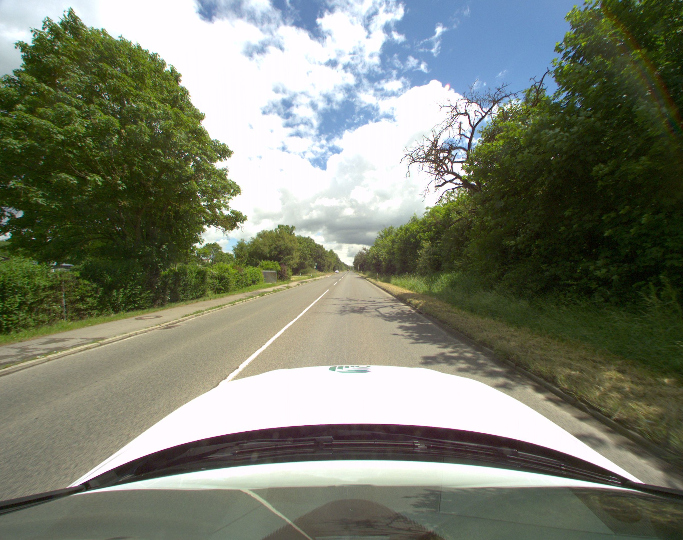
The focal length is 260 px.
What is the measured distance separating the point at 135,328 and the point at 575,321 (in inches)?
466

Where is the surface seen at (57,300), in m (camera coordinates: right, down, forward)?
(-9.97, 1.08, 8.83)

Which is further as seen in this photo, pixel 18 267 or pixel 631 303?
pixel 18 267

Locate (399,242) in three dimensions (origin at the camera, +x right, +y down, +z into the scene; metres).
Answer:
(6.53, -3.13, 31.56)

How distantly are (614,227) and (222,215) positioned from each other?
19.3 metres

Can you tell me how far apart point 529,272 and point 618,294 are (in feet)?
8.18

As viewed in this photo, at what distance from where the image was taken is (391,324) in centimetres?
718

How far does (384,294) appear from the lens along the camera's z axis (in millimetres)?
15807

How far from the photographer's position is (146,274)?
38.9 ft

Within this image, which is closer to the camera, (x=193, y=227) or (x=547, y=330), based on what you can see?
(x=547, y=330)

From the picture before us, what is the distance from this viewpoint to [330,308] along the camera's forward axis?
34.6 ft

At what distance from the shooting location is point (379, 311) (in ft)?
30.6

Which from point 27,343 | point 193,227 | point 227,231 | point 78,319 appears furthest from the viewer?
point 227,231

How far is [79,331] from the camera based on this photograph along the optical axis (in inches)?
289

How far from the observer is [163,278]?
13.5 meters

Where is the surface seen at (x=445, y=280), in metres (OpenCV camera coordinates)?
(5.63, 0.70, 14.52)

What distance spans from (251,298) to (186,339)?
960 centimetres

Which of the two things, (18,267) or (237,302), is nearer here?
(18,267)

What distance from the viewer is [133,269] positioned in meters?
11.1

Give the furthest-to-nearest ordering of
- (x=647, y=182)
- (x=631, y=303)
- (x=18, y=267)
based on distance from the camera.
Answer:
(x=18, y=267) > (x=631, y=303) > (x=647, y=182)

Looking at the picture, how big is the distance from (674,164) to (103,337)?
1333 centimetres

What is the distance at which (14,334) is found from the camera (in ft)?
23.7

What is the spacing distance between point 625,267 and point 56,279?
1702 cm
